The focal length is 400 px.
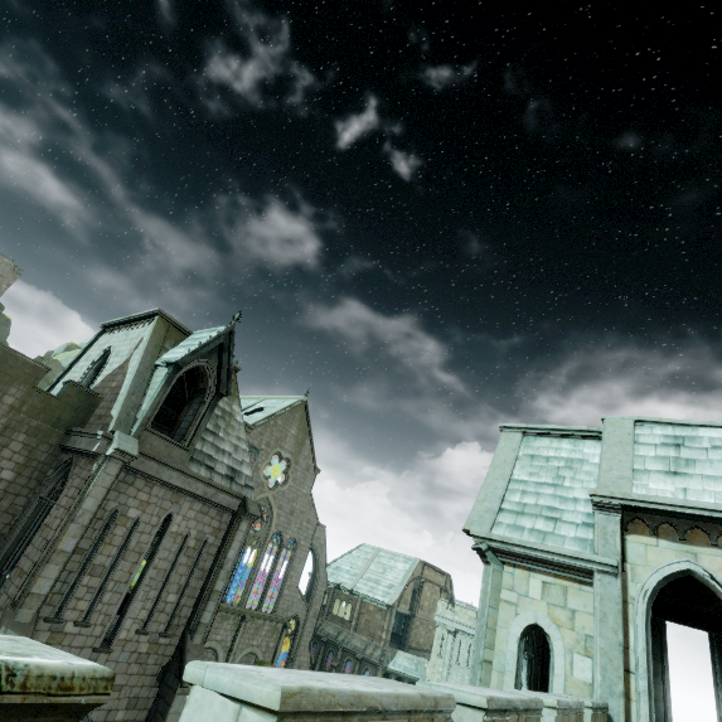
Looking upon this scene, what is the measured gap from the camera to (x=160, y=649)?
15.7m

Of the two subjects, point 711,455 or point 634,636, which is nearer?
point 634,636

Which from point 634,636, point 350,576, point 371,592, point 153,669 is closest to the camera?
point 634,636

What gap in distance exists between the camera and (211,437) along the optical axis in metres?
18.4

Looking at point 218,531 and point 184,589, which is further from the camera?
point 218,531

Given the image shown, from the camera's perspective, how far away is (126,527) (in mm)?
14813

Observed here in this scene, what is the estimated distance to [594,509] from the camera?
1079 cm

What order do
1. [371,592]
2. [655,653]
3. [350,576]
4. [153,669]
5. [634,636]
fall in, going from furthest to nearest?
1. [350,576]
2. [371,592]
3. [153,669]
4. [655,653]
5. [634,636]

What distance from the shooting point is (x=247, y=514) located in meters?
18.2

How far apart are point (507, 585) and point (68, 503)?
1399 cm

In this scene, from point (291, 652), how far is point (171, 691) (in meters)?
30.9

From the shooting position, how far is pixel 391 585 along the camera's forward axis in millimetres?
50304

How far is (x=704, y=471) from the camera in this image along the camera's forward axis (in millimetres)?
10315

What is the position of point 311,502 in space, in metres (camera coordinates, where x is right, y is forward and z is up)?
(-5.52, 44.54, -15.42)

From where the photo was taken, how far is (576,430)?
46.3 feet

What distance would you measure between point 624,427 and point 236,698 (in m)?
13.4

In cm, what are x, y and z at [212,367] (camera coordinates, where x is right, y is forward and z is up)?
(-670, 1786, -27)

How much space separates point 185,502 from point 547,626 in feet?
44.3

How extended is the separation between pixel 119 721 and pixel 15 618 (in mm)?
6000

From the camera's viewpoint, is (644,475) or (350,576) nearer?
(644,475)

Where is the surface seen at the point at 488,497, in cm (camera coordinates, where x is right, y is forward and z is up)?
(399, 1307, -430)

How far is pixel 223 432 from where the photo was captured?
1923cm

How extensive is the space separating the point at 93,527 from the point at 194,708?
15.2 metres
